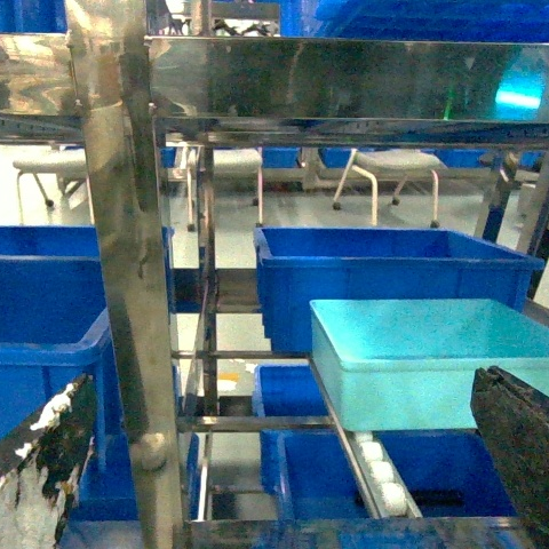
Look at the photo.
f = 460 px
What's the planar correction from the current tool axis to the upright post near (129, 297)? left 3.0 inches, down 3.0 inches
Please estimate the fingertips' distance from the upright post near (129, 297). roughly 7.5 inches
